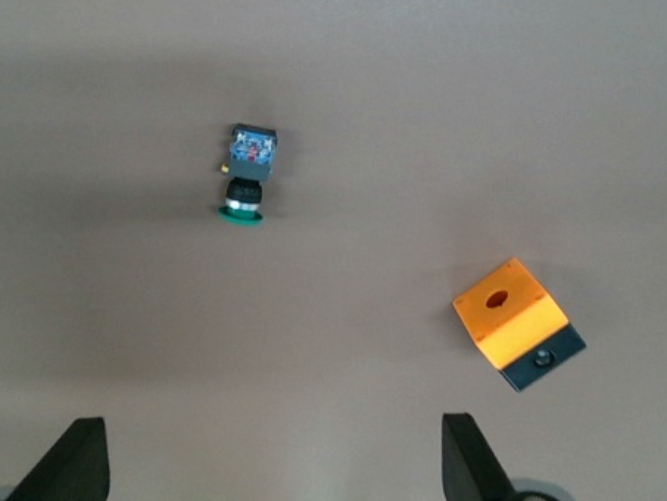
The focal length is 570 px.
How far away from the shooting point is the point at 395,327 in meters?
0.550

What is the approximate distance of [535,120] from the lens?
47.8 centimetres

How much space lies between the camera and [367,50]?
445 millimetres

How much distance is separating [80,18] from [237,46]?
0.122 meters

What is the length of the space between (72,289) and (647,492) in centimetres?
64.8

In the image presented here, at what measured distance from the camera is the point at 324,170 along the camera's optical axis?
1.583ft

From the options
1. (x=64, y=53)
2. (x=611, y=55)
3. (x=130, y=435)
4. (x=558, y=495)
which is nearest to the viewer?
(x=64, y=53)

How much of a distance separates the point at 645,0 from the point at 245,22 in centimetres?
31.7

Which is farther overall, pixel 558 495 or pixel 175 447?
pixel 558 495

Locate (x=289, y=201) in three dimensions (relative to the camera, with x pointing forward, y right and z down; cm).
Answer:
(49.1, -3.9, -4.3)

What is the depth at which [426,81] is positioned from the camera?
458 mm

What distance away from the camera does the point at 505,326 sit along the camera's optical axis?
0.471m

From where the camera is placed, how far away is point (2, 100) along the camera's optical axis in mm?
439

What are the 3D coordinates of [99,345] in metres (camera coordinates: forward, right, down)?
(0.534, -0.221, 0.089)

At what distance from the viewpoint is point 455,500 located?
0.453 ft

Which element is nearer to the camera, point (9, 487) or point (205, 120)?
point (205, 120)

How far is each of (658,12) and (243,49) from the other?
0.332 m

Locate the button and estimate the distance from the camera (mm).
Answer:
[248,170], 451 mm
